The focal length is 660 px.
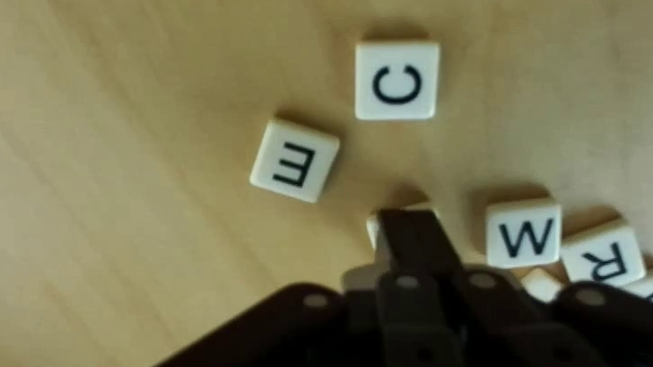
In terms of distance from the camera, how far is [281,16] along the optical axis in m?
0.150

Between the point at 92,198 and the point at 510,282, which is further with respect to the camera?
the point at 92,198

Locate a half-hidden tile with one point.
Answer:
[542, 283]

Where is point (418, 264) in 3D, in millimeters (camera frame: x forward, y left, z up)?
(139, -19, -17)

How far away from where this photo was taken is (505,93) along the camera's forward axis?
15.9cm

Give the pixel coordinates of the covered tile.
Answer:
[373,231]

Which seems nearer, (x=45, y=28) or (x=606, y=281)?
(x=45, y=28)

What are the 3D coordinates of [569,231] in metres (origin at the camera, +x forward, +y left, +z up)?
(0.179, -0.064, -0.013)

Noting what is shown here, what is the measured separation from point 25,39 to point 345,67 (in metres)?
0.076

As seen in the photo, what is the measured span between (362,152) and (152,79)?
55 millimetres

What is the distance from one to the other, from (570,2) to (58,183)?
0.435ft

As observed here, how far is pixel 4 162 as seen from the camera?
167mm

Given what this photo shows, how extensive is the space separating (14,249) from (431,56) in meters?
0.124

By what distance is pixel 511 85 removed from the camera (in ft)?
0.519

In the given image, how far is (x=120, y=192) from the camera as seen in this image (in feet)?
0.561

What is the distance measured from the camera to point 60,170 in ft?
0.550

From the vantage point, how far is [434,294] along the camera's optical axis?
0.125 meters

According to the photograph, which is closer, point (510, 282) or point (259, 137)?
point (510, 282)

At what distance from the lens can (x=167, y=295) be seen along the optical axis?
18.7cm
